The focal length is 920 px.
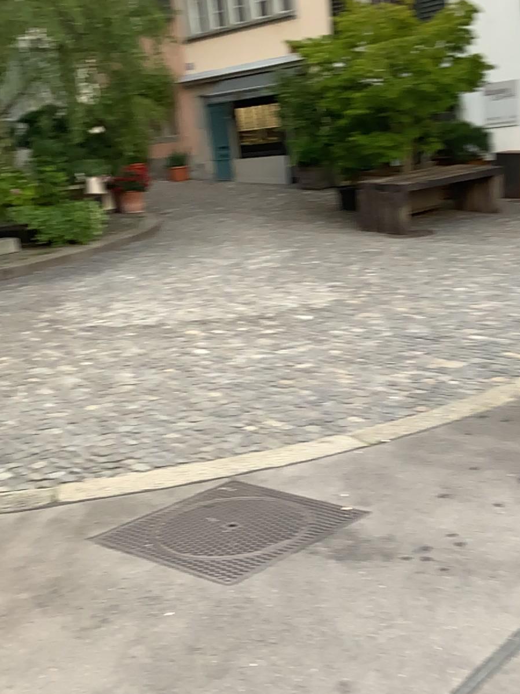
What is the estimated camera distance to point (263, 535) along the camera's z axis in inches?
143

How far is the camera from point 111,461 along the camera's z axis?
15.8ft

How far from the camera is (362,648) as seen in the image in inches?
104

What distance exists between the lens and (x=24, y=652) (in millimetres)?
2844

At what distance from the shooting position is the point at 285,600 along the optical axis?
3024 millimetres

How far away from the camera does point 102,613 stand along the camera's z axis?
3058 millimetres

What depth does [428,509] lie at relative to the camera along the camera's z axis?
3.71 metres
